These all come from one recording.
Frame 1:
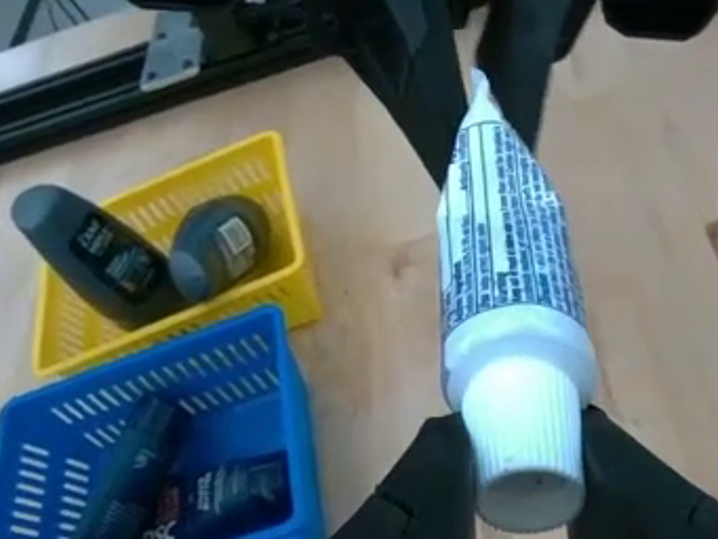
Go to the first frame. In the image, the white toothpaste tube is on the right.
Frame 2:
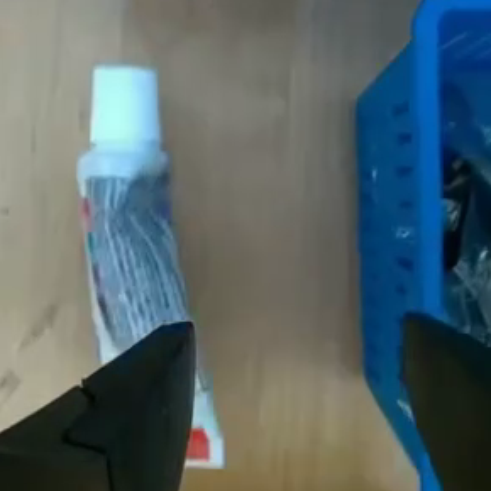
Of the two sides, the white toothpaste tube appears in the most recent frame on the left.
